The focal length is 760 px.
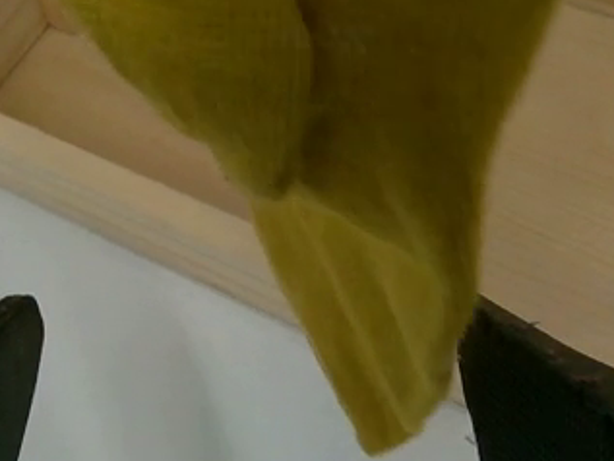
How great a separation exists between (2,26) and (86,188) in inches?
4.78

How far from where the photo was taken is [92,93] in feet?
1.25

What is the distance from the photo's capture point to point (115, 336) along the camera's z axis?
1.077 ft

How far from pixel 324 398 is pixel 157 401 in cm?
7.0

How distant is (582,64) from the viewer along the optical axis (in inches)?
15.16

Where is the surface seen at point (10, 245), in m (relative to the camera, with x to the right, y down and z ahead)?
(-0.141, 0.007, 0.349)

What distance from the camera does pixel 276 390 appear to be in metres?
0.32

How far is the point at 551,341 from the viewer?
0.12 m

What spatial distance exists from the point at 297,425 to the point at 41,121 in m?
0.20

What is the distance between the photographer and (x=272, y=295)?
0.31 meters

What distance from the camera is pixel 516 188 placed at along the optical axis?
1.163ft

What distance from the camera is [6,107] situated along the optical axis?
378 millimetres

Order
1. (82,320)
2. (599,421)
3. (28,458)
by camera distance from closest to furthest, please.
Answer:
(599,421)
(28,458)
(82,320)

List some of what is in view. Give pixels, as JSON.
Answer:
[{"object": "mustard yellow sock", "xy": [322, 2]}]

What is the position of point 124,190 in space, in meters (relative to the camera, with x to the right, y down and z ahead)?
(-0.075, -0.016, 0.303)

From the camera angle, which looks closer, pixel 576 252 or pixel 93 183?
pixel 93 183

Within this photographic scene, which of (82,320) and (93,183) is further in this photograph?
(82,320)

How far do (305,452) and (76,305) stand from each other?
12.0 cm
